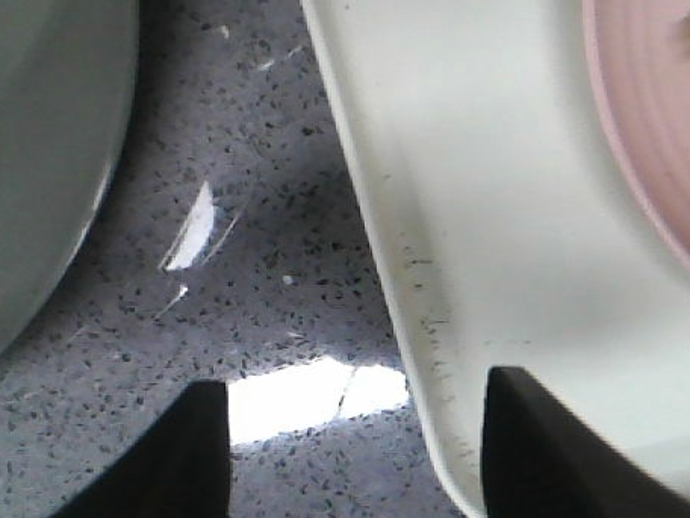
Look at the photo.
Q1. Which of pixel (354, 34) and pixel (595, 499) is at the greater distance from the camera?
A1. Looks like pixel (354, 34).

Q2. Please report the distance between the lens and the plate at (655, 146).
A2. Its depth is about 177 millimeters.

Q3. Please tell me the depth of pixel (639, 311) as seen from the camera.
A3. That's 193 millimeters.

Q4. I need to know if pixel (668, 6) is closer than 110 millimeters to the camera. Return a boolean.
A4. False

Q5. Say whether pixel (622, 117) sits closer to the lens than pixel (49, 435) does. Return a boolean.
A5. True

